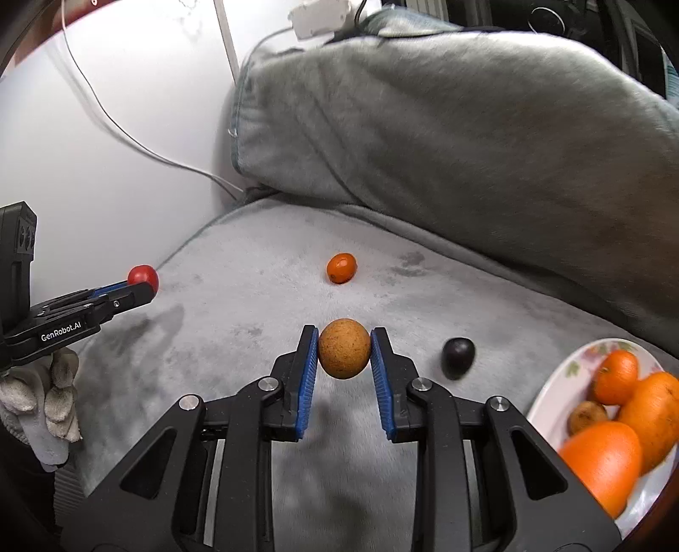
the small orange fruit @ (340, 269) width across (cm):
3
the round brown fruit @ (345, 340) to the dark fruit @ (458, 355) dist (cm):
8
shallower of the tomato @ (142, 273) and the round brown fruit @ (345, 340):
round brown fruit
